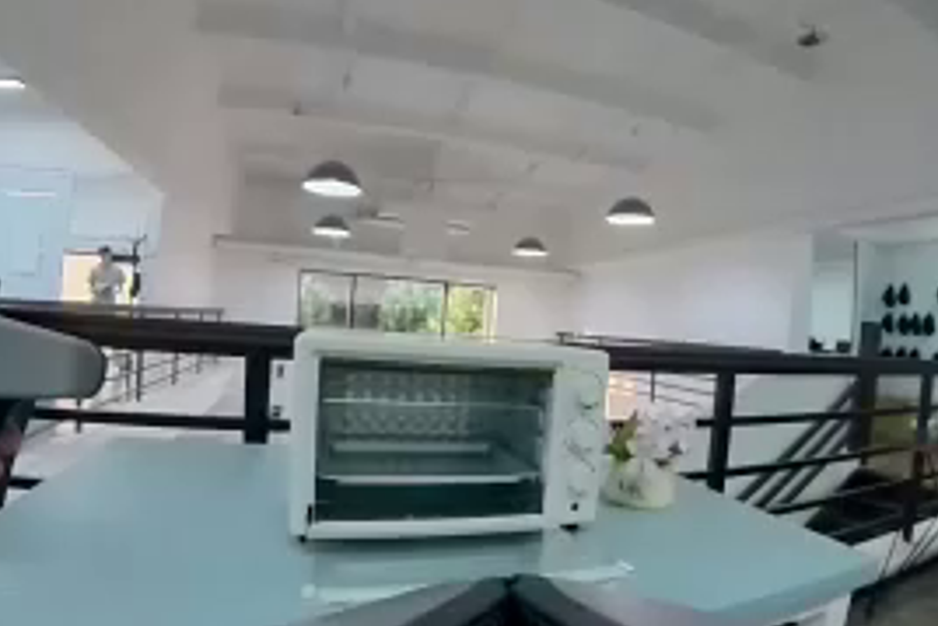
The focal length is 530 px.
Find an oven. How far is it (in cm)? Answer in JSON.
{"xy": [411, 435], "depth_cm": 88.8}
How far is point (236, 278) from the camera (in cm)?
559.8
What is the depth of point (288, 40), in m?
3.819
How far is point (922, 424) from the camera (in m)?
2.193
